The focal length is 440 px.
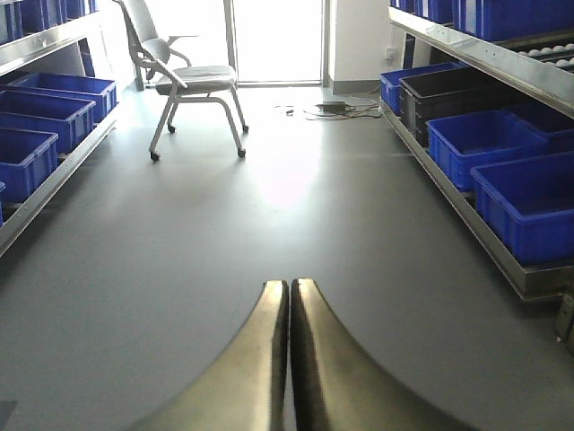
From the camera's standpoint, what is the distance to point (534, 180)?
1491mm

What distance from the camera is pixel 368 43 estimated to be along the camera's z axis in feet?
11.652

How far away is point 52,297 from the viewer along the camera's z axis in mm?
1553

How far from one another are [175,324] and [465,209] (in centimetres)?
108.1

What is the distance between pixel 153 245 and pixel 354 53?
8.178 ft

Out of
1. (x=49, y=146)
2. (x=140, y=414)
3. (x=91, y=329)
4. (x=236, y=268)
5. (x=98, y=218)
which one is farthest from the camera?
(x=98, y=218)

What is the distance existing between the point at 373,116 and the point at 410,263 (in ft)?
5.623

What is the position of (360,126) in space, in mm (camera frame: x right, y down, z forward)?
(510, -498, 2985)

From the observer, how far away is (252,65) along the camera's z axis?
157.81 inches

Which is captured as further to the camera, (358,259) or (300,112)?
(300,112)

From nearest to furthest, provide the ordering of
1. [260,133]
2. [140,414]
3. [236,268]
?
[140,414] < [236,268] < [260,133]

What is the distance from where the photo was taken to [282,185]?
2.263 metres

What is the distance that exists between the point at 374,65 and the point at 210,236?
2.410m

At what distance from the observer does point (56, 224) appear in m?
1.983

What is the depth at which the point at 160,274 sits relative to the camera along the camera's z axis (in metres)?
1.653

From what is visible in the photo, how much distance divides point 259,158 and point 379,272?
3.929ft

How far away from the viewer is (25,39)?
1.732 metres

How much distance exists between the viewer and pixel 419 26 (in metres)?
2.061

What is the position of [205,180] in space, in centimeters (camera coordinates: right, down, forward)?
(-41.9, -10.6, 234.2)

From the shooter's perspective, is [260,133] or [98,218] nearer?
[98,218]

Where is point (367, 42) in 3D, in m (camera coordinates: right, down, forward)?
(0.654, -1.254, 3.548)

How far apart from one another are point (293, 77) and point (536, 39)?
9.395ft

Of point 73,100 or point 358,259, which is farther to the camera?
point 73,100
